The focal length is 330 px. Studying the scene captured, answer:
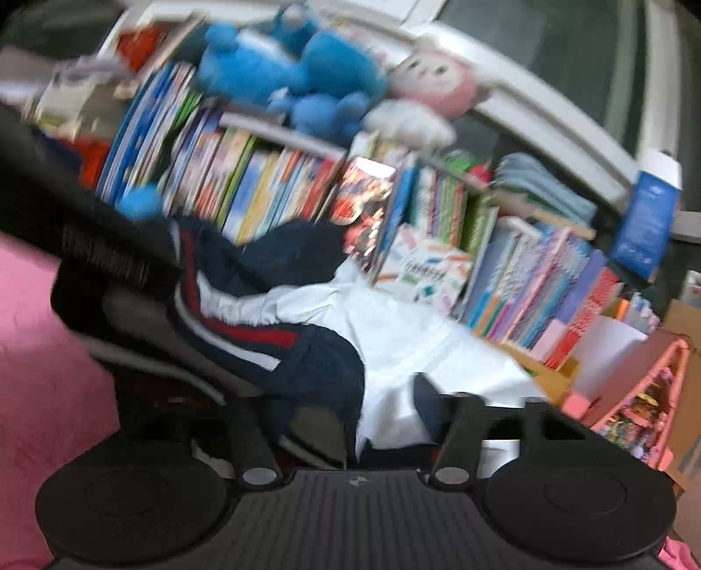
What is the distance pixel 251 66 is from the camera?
377 millimetres

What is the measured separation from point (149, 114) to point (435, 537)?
55.8 centimetres

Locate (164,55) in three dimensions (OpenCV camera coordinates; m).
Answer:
(-0.300, -0.385, 0.335)

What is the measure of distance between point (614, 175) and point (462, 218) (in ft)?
1.579

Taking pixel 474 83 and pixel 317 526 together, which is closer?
pixel 317 526

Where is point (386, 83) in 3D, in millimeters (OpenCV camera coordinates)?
(46, -347, 438)

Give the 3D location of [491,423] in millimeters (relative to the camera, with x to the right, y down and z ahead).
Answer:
(36, 32, 80)

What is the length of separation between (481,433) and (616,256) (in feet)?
1.990

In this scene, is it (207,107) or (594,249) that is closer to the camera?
(207,107)

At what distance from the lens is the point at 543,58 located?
575 mm

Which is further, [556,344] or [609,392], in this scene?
[556,344]

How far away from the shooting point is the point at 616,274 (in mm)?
473

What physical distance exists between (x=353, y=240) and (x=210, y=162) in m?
0.246

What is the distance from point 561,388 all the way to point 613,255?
0.871 feet

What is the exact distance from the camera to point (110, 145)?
35.6 cm

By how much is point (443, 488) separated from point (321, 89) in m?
0.517

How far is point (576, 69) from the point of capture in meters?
0.566

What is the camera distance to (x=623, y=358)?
396mm

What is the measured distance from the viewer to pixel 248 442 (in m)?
0.069

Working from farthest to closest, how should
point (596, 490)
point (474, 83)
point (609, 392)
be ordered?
point (474, 83)
point (609, 392)
point (596, 490)

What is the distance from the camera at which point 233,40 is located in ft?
1.133

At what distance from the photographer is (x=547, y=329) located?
502 millimetres

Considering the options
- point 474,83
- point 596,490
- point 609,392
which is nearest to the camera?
point 596,490
